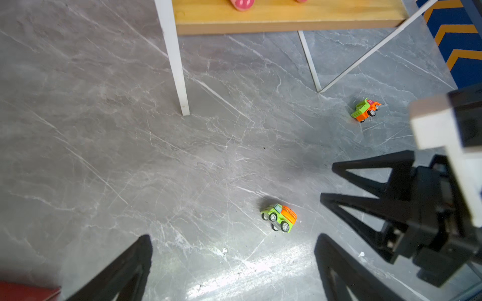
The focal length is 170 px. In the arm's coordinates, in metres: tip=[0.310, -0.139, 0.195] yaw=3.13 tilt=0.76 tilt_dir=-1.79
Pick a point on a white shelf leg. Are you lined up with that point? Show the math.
White shelf leg: at (168, 20)
Where the gripper would land if it went straight down: (210, 215)
Offset right in the picture ≈ -0.051 m
Offset up in the picture ≈ 0.149 m
Picture right, in the arm's axes = (cos(yaw), sin(yaw)) = (cos(3.13), sin(3.13)) = (-1.000, 0.012)
Picture up, in the arm's axes = (-sin(yaw), cos(yaw)) = (-0.012, -1.000)
Move = offset right × picture right + offset up × picture up = -0.051 × (-1.000, 0.012) + 0.149 × (-0.012, -1.000) = (0.049, -0.150) m
New position = tip + move = (0.310, -0.139) + (0.049, -0.150) = (0.359, -0.289) m
Length of the move = √(0.049² + (-0.150)²) = 0.158 m
Lined up (within 0.02 m)? 0.158 ≥ 0.02, so no
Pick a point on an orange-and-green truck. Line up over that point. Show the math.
Orange-and-green truck: at (277, 213)
Where the gripper would land if it went straight down: (210, 215)
Offset right in the picture ≈ 0.099 m
Offset up in the picture ≈ 0.002 m
Picture right, in the arm's axes = (cos(yaw), sin(yaw)) = (cos(3.13), sin(3.13)) = (-1.000, 0.012)
Picture up, in the arm's axes = (-sin(yaw), cos(yaw)) = (-0.012, -1.000)
Move = offset right × picture right + offset up × picture up = 0.099 × (-1.000, 0.012) + 0.002 × (-0.012, -1.000) = (-0.099, -0.001) m
New position = tip + move = (0.310, -0.139) + (-0.099, -0.001) = (0.211, -0.140) m
Length of the move = √((-0.099)² + (-0.001)²) = 0.099 m
Lined up already (within 0.02 m)? 0.099 ≥ 0.02, so no
